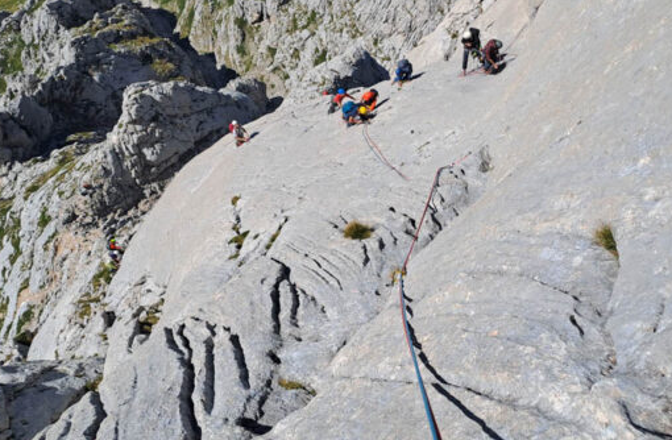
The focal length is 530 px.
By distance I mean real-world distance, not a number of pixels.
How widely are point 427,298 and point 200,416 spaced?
24.4 feet

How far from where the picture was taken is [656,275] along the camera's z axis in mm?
9296

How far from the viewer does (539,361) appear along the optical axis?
971 centimetres

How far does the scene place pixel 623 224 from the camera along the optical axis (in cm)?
1092

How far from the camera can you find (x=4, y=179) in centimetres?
8118

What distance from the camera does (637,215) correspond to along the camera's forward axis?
35.3ft

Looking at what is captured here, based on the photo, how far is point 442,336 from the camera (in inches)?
483

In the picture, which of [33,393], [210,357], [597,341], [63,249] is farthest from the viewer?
[63,249]

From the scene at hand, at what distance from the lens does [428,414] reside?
32.9ft

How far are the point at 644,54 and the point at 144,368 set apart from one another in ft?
60.3

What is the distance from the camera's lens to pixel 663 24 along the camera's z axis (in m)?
14.1

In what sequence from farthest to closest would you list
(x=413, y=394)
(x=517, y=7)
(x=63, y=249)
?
(x=63, y=249) → (x=517, y=7) → (x=413, y=394)

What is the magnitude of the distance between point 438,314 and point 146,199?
47266 millimetres

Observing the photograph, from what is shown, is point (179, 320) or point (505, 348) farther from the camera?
point (179, 320)

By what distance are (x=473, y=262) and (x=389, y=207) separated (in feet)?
26.8

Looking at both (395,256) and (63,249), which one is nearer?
(395,256)

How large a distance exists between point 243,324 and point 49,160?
66.6m

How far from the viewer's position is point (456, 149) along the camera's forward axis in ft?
75.6

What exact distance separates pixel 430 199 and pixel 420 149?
534 cm

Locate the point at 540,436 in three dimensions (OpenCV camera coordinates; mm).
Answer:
(3524, 3715, 8573)

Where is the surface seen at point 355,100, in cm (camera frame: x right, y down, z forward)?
(151, -788, 3574)

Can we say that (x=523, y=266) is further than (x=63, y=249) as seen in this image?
No

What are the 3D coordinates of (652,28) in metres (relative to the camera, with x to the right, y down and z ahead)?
(9.28, -5.62, 14.47)
